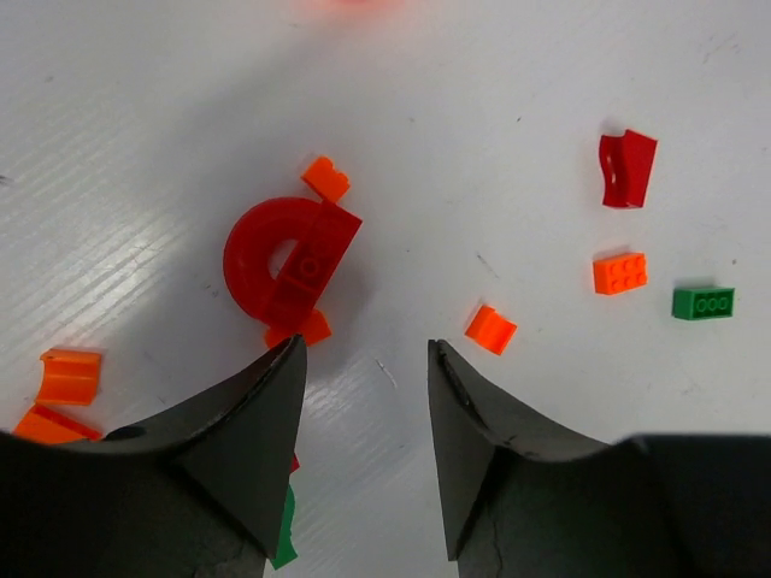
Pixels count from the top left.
Input: Suppose a gap were cut just big enough for the orange lego located at (619, 273) to drop through. Could the red arched lego located at (282, 301) be dropped through it?
Output: no
Input: Suppose the small orange brick located at (330, 183) is pushed on its left side, camera view. Does it slide toward the orange lego located at (619, 273)?
Output: yes
Input: If the picture were reflected across its vertical centre line, is the red arched lego located at (282, 301) then to the left or right of the orange lego located at (619, 273)?
Output: right
Input: At the same range, which of the red arched lego located at (282, 301) or the small orange brick located at (330, 183) would return fewer points to a depth camera?
Output: the small orange brick
